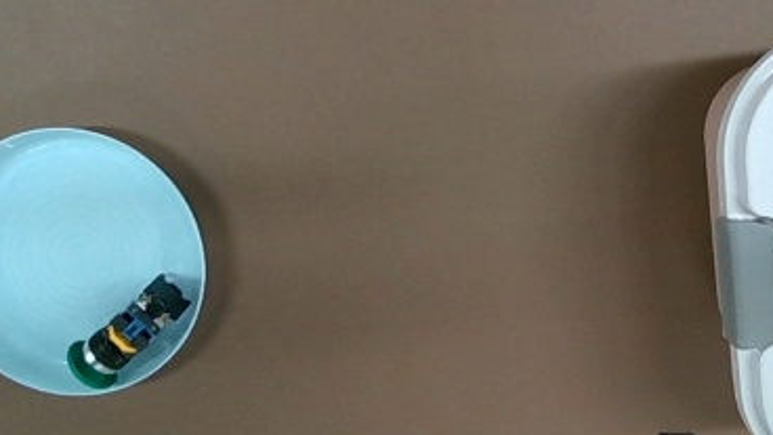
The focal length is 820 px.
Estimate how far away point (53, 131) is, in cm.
52.9
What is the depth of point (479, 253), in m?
0.554
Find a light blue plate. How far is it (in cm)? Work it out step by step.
Location: (57, 223)
Edge pixels: (69, 129), (69, 394)
Size in pixels = 394 − 129 = 265 px
Physical size ≈ 18.2 cm
Distance from the camera = focal length × physical size / size in pixels = 820 × 18.2 / 265 = 56.3 cm
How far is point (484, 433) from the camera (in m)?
0.571
